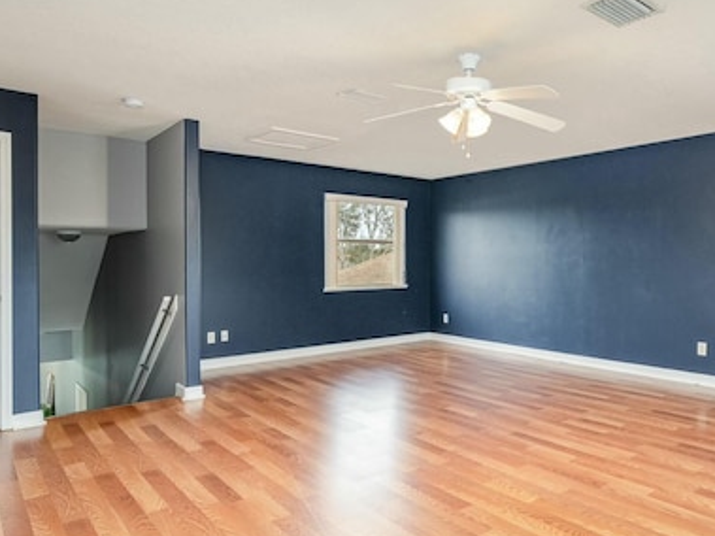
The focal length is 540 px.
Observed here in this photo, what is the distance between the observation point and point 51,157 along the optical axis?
5.73 m

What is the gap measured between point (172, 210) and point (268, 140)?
1.21 metres

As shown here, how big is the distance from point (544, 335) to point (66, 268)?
6.05 m

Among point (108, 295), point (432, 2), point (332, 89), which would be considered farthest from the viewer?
point (108, 295)

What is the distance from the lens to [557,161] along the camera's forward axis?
6395 millimetres

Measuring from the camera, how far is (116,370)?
282 inches

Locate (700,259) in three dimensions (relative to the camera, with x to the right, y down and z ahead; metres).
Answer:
(3.45, -0.08, 4.95)

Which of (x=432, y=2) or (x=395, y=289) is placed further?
(x=395, y=289)

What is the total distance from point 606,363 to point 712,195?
2.14 m

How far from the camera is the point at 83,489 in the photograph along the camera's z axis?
319 centimetres

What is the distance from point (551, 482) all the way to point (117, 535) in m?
2.15

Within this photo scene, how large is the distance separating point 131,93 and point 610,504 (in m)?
4.27

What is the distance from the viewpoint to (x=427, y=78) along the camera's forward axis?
12.0 ft

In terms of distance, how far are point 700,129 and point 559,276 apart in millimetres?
2318

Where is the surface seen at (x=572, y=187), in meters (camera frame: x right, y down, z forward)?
(2.61, -0.97, 6.21)

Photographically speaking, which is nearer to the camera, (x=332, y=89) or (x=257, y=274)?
(x=332, y=89)

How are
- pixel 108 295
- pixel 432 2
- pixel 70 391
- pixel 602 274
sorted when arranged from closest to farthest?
pixel 432 2 → pixel 602 274 → pixel 108 295 → pixel 70 391

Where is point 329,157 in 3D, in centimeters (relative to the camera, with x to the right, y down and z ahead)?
(-29, -134, 671)

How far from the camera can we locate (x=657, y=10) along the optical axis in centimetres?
249

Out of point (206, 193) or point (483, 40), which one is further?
point (206, 193)

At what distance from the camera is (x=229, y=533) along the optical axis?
2.58 metres

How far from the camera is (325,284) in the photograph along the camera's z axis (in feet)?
23.9

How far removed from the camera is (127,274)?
22.0 feet
